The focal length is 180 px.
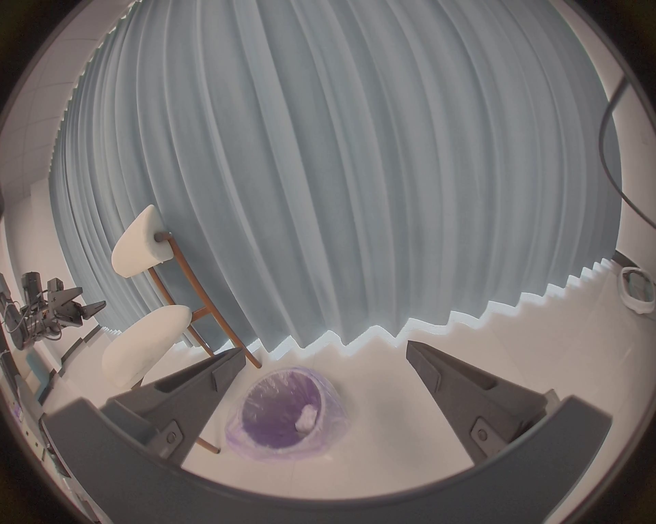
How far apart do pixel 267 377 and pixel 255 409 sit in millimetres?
110

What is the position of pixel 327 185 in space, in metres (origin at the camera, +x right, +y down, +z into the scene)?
(0.002, -0.239, 0.519)

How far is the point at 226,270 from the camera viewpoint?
2.081 feet

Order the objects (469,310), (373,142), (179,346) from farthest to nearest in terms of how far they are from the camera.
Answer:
(179,346)
(469,310)
(373,142)

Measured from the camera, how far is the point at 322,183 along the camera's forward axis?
51.5cm

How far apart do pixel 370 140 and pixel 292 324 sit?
0.724 metres

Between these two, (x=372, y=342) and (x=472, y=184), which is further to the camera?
(x=372, y=342)

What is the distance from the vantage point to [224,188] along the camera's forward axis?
56.7 centimetres

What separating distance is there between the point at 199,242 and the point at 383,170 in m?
0.714

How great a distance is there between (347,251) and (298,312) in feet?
1.101

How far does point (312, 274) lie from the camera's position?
707 mm

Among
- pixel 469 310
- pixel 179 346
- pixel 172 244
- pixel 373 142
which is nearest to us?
pixel 373 142

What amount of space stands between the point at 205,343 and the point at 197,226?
2.093 ft

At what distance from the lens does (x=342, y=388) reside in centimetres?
55.9

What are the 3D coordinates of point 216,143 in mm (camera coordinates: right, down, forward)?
(-342, -368, 428)

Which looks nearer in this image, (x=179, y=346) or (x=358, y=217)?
(x=358, y=217)

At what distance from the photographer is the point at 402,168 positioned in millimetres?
437

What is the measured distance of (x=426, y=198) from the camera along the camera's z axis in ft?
1.528

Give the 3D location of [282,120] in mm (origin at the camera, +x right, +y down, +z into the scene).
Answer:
(-124, -390, 396)

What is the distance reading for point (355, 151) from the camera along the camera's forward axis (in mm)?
422

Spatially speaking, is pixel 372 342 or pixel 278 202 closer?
pixel 278 202

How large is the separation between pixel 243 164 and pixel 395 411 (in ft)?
2.985

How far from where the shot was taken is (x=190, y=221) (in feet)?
1.913
